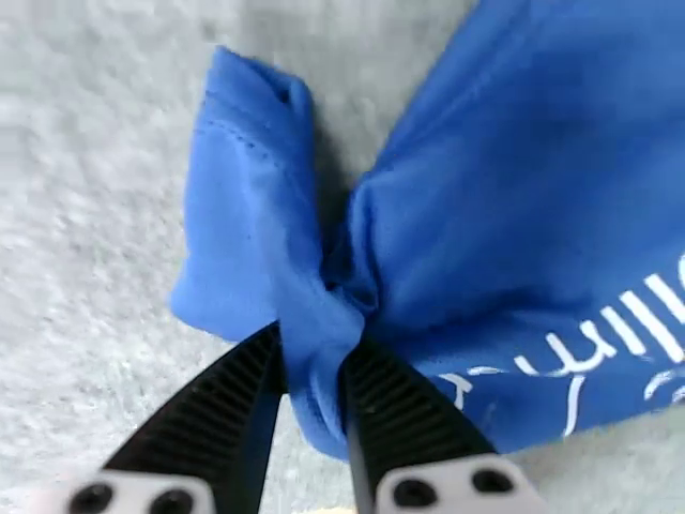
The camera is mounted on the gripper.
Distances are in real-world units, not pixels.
> Next, the distance between pixel (527, 492) and pixel (233, 36). Round it. Write numbers in words.
Eleven centimetres.
> What's the camera depth reading for pixel (343, 243)? Round it. Write numbers in words.
Fourteen centimetres.
> What depth would a depth sensor at the camera report for pixel (598, 195)? Round it. Write numbers in words.
Thirteen centimetres.
> For this image, determine the depth of pixel (546, 218). Round it. Write numbers in words.
Fourteen centimetres.
> What depth would a depth sensor at the camera report for pixel (527, 492)? Round it. Write numbers in words.
Seven centimetres.
> How far does pixel (24, 494) lie from the point of view of this shot? Round it. Write numbers in words.
Twenty-four centimetres.
> depth of pixel (233, 36)
Round it. Write numbers in words.
Twelve centimetres.
> Guess how far pixel (297, 390) is from the lens. Round it. Write numbers in words.
Thirteen centimetres.
